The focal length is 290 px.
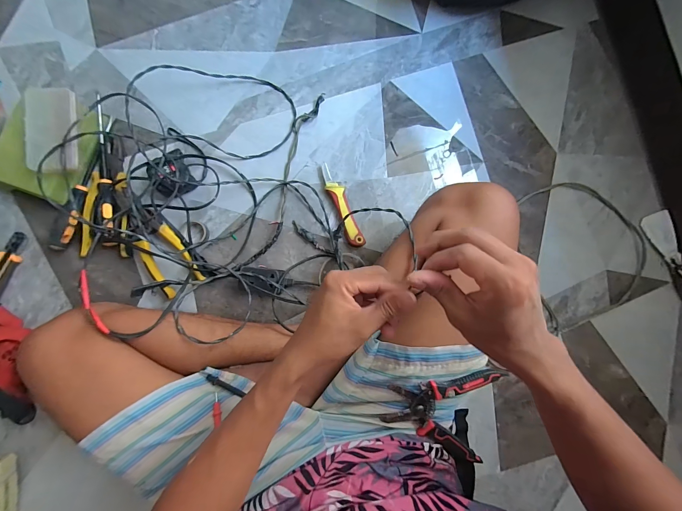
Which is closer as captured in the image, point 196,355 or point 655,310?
point 196,355

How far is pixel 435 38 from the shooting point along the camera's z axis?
0.60 meters

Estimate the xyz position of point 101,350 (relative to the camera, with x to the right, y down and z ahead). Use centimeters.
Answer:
(-31.2, 12.4, 37.8)

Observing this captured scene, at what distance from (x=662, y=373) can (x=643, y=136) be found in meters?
0.51

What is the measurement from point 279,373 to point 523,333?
8.08 inches

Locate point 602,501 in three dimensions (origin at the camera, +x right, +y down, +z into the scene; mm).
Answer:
(243, 229, 270)

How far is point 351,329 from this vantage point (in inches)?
10.14

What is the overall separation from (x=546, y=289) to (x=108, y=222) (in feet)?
2.68

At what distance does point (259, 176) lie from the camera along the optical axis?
53.5 centimetres

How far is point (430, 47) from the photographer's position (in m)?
0.60

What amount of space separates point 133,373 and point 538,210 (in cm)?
76.2

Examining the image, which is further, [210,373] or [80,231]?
[80,231]

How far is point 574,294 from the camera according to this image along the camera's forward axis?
592mm

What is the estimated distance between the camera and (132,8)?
1.783 ft

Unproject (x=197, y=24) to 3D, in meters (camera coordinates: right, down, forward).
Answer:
(-0.275, -0.442, 0.555)

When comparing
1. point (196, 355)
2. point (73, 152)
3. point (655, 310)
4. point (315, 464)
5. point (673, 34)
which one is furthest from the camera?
point (655, 310)

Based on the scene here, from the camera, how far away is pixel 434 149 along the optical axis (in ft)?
1.90

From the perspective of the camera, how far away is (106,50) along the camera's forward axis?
20.90 inches

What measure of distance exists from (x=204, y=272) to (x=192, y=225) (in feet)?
0.28

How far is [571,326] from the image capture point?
588 millimetres

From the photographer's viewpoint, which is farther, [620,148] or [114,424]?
[620,148]

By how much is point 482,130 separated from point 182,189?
593 mm

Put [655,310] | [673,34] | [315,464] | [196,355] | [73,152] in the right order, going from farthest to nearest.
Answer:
[655,310], [673,34], [73,152], [196,355], [315,464]
